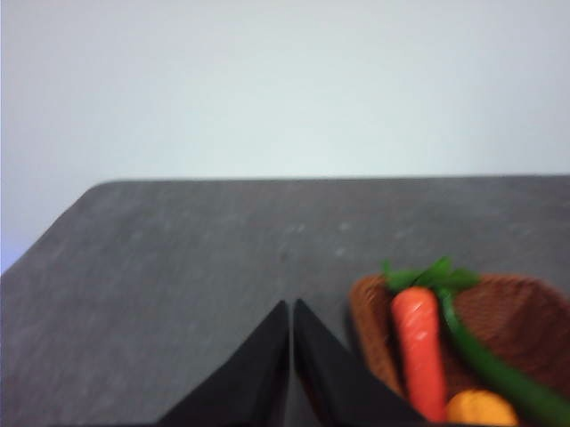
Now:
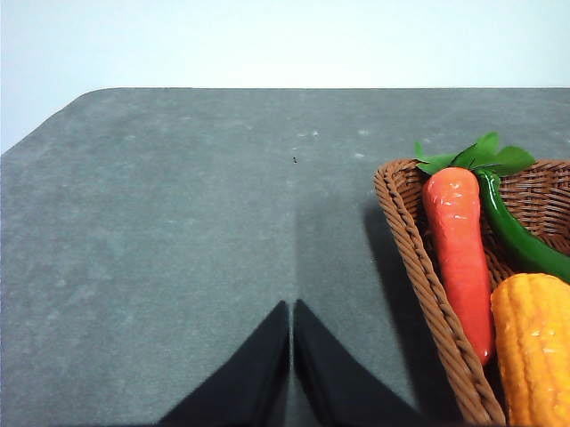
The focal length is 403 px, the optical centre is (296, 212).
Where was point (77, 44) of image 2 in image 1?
[88, 143]
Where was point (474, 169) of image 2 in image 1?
[432, 286]
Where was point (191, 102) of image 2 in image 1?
[191, 195]
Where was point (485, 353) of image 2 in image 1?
out of view
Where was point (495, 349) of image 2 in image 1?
out of view
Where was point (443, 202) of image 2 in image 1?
[406, 322]
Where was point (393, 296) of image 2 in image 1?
hidden
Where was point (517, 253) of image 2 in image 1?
[469, 362]
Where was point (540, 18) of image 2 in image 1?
[496, 118]
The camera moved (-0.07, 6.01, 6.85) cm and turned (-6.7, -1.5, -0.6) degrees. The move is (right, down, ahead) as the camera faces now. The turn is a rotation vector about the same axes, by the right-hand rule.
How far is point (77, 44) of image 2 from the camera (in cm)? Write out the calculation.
Match in image 1: (88, 143)
Lens distortion: small
Without the rotation = (88, 143) rotated by (6.7, 1.5, 0.6) degrees = (97, 92)
Shift in y = 92 − 44 = 48 px
Pixels from centre = 92 − 212 = -120 px
Depth = (focal length × move down − pixels from centre × move ahead) / shift = (403 × 6.01 − (-120) × 6.85) / 48 = (2422.03 − (-822)) / 48 = 3244.03 / 48 = 67.6 cm
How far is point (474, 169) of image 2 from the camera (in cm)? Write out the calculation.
Match in image 1: (432, 286)
Lens distortion: small
Without the rotation = (432, 286) rotated by (6.7, 1.5, 0.6) degrees = (441, 240)
Shift in y = 240 − 169 = 71 px
Pixels from centre = 240 − 212 = 28 px
Depth = (focal length × move down − pixels from centre × move ahead) / shift = (403 × 6.01 − 28 × 6.85) / 71 = (2422.03 − 191.8) / 71 = 2230.23 / 71 = 31.4 cm
